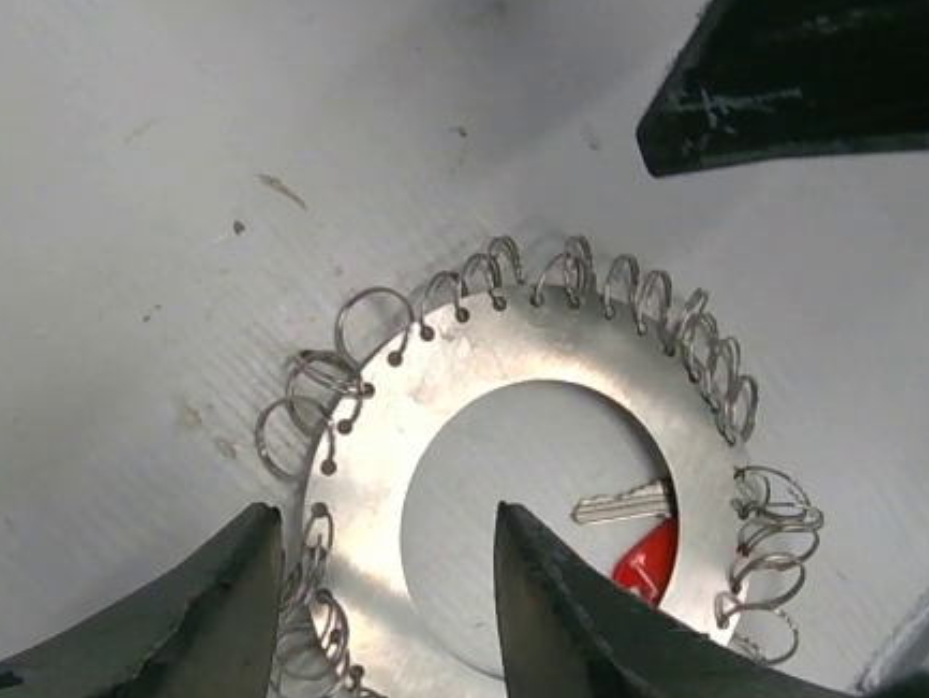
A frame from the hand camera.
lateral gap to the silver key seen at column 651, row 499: 3 inches to the right
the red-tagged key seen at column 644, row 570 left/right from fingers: 3 inches to the right
